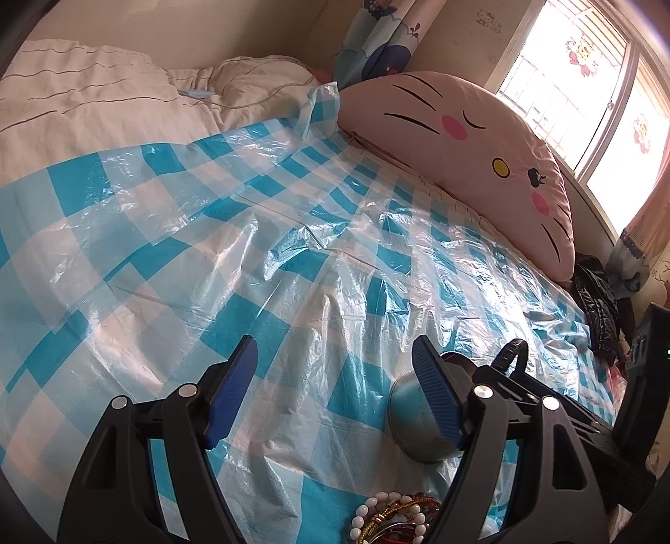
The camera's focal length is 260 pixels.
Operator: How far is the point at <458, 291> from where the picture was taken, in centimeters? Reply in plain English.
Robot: That's 39.3 cm.
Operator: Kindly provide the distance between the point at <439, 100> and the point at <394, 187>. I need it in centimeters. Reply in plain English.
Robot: I'd say 36.6 cm.
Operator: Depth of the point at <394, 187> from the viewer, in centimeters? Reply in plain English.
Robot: About 63.3 cm.
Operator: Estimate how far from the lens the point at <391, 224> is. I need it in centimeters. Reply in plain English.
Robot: 45.8 cm, roughly.
